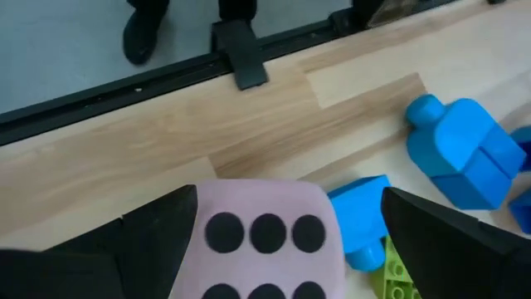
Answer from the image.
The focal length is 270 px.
To get to the small blue block at x=518, y=203, must the green block at x=393, y=286 move right or left in the picture? Answer: right
In the photo, does the pink die at x=264, y=252 lie right or left of the small blue block at x=518, y=203? Answer: left
To get the green block at x=393, y=286 to the small blue block at x=518, y=203, which way does it have to go in the frame: down or up? Answer: up
Depth relative to the camera, the pink die at x=264, y=252 vs the green block at x=393, y=286: closer or farther? Answer: closer
To reach where the pink die at x=264, y=252 sits, must the small blue block at x=518, y=203 move closer to the camera or farther from the camera? Answer: closer
